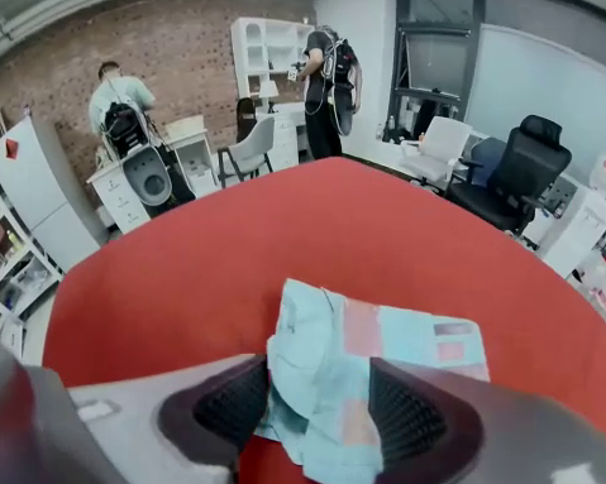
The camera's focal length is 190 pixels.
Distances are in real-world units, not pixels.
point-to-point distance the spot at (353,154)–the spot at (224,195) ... 2872 mm
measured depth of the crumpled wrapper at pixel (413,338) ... 110 mm
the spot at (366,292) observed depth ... 155 mm
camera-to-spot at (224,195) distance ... 320 mm
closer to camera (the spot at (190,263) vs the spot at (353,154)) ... The spot at (190,263)
